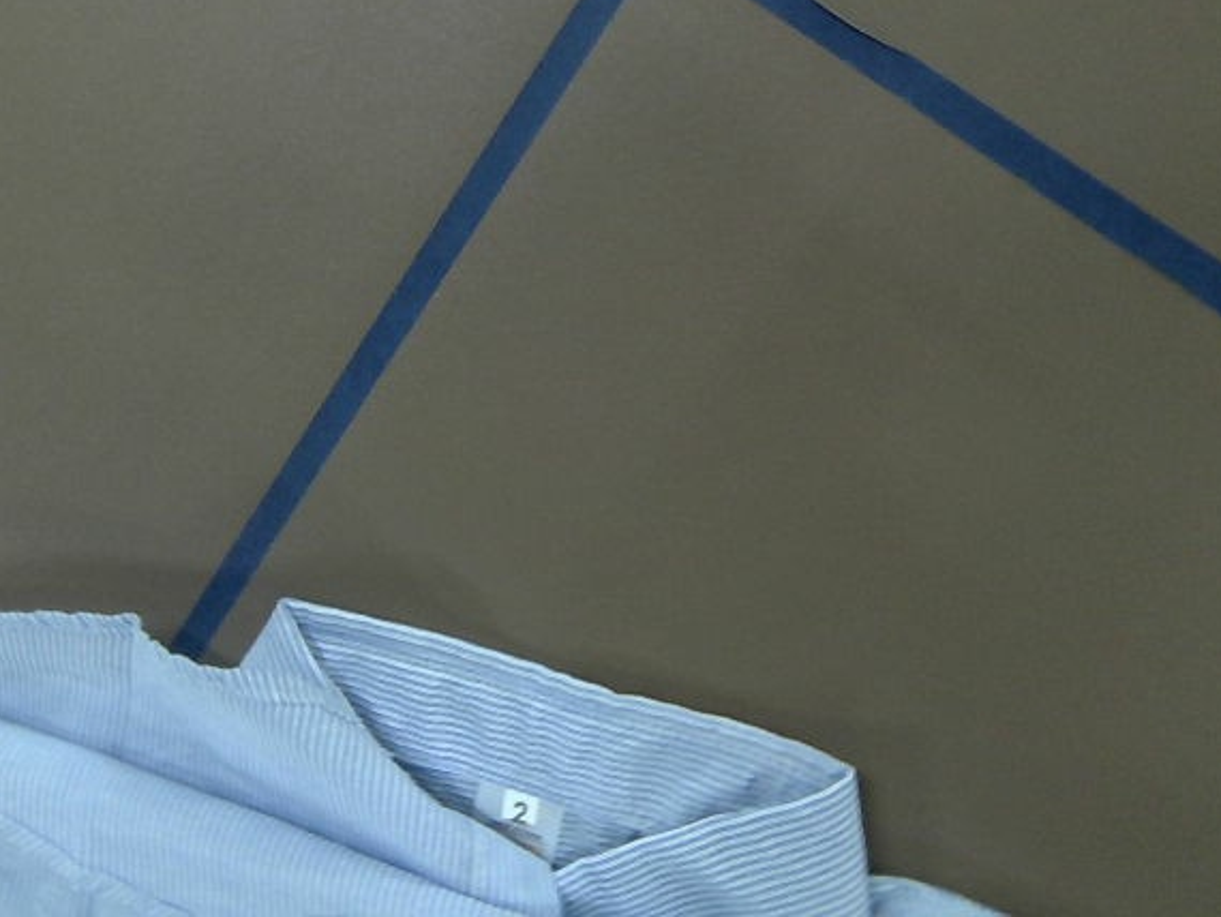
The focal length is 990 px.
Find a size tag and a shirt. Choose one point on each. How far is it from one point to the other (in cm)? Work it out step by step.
Size tag: at (519, 815), depth ≈ 27.7 cm
Shirt: at (373, 768), depth ≈ 28.0 cm
Difference across the image ≈ 4.3 cm
Depth difference = 28.0 - 27.7 = 0.3 cm
Straight-line distance = √(difference across the image² + depth difference²) = √(4.3² + 0.3²) = 4.3 cm
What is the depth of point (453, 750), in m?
0.279
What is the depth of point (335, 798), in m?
0.279
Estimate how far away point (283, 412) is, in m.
0.284
